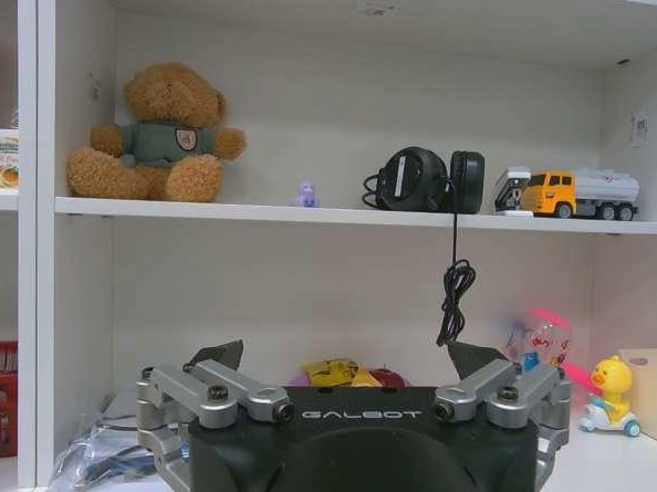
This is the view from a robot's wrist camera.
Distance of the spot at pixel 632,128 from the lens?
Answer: Maybe 33.1 in.
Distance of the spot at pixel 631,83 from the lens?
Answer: Maybe 33.4 in.
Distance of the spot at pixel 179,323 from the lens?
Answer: Maybe 30.1 in.
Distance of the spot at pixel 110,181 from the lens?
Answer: Maybe 21.5 in.
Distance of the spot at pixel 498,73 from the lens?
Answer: Maybe 33.9 in.
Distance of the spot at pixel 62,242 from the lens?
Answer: Maybe 20.7 in.
